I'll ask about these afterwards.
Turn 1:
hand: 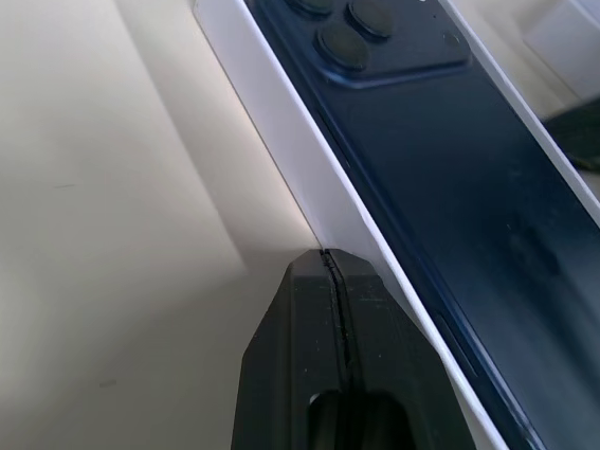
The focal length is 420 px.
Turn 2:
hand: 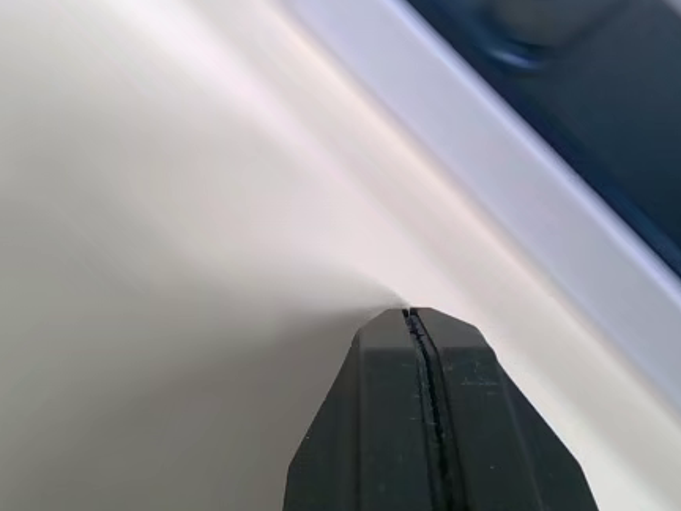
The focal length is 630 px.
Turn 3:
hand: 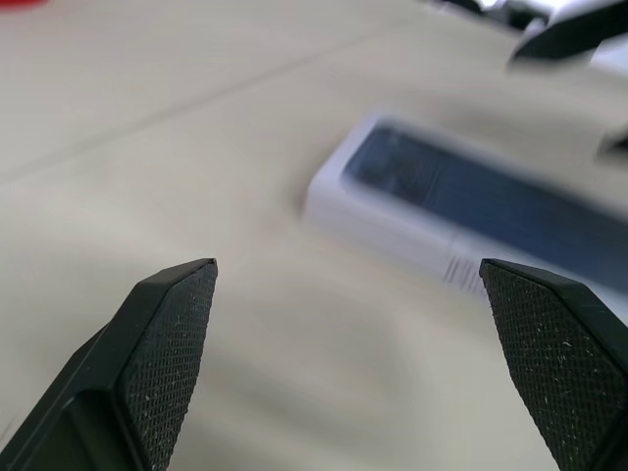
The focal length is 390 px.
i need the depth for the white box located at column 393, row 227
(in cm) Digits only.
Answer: 17.9
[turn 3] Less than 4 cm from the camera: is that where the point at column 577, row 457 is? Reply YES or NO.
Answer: NO
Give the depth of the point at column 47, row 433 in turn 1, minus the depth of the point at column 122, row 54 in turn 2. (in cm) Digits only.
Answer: -3.7
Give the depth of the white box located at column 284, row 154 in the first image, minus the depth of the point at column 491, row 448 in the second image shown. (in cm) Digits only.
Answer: 4.2
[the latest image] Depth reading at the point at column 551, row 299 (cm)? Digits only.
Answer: 7.3
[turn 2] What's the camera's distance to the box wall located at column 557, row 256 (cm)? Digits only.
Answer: 11.2
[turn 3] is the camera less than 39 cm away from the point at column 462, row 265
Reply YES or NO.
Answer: YES
